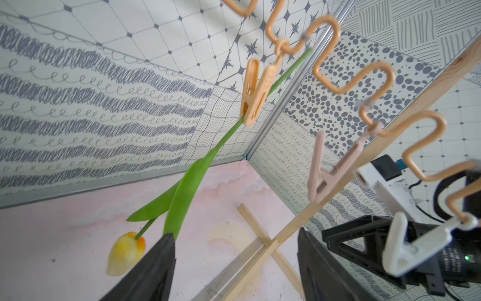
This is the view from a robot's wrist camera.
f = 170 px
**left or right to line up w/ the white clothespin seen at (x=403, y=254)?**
right

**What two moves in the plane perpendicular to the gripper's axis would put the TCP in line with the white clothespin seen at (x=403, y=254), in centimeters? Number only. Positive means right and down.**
[18.6, 9.8]

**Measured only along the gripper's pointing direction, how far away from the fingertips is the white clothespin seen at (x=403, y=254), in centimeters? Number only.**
5.5

